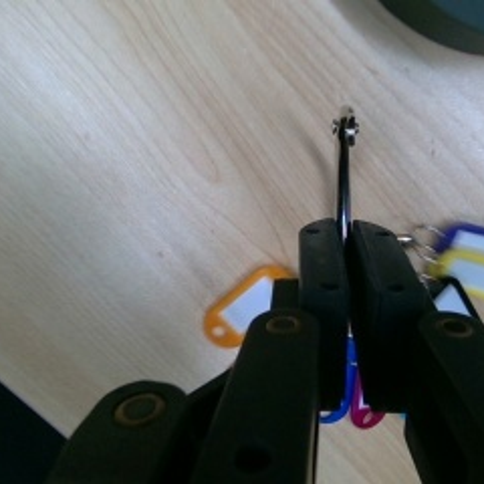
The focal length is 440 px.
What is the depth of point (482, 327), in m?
0.073
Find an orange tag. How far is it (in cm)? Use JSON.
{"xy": [228, 317], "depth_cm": 19.7}
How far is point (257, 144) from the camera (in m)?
0.182
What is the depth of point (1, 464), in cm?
22.0
